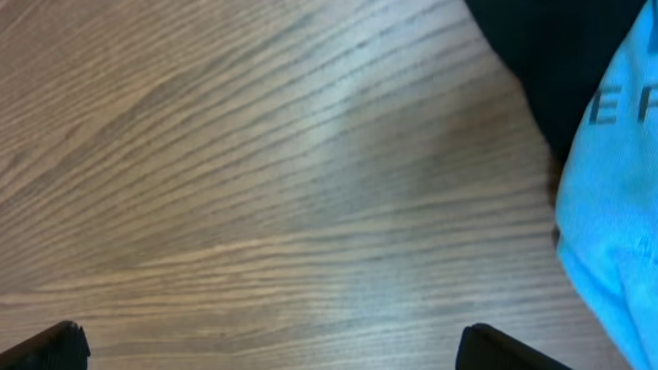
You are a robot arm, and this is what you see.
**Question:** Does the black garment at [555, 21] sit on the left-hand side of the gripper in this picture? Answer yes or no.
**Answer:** no

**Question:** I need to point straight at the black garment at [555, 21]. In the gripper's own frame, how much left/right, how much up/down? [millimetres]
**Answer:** right 120mm and up 69mm

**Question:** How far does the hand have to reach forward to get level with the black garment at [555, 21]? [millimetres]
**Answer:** ~114mm

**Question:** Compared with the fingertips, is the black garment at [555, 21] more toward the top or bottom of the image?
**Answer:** top

